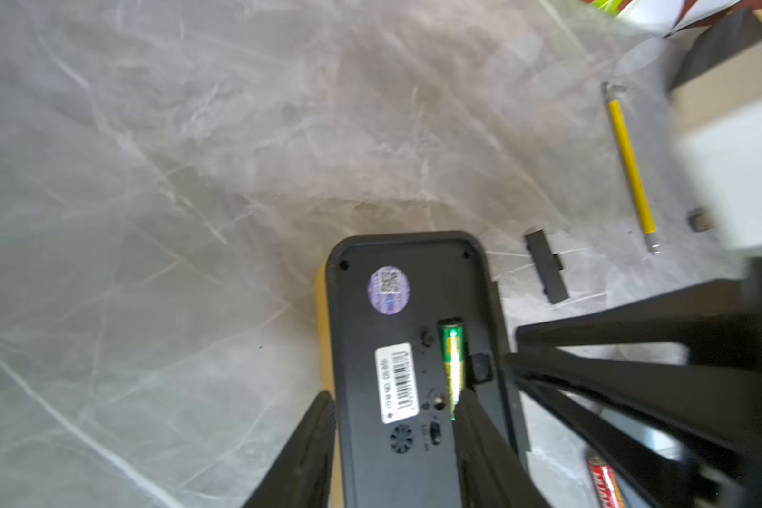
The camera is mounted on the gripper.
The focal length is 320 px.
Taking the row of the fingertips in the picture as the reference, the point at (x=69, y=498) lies below it.
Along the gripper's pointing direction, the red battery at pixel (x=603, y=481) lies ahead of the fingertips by 6.2 centimeters.
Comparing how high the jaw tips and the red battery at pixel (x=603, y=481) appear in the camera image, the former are higher.
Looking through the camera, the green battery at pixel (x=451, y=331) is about 17.4 centimeters away.
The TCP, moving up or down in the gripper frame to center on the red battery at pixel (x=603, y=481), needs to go 15.8 centimeters down.
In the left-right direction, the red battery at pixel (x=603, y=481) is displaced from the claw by 14.6 centimeters to the right.
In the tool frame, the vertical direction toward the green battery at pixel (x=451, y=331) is down.
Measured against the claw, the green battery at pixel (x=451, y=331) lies right.
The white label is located 6.7 centimeters from the end effector's fingertips.
